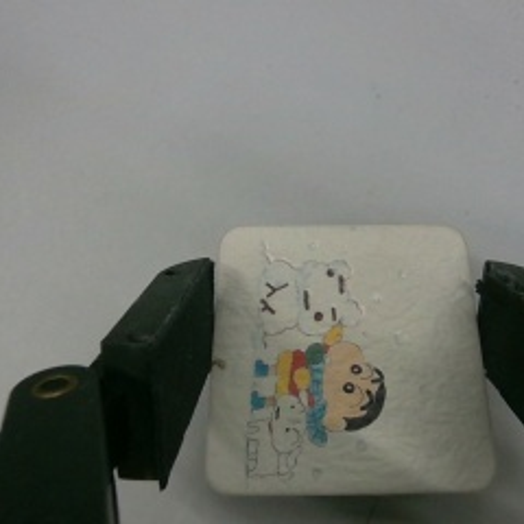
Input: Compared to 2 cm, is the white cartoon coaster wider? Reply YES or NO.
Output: YES
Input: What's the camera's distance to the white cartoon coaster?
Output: 8.2 cm
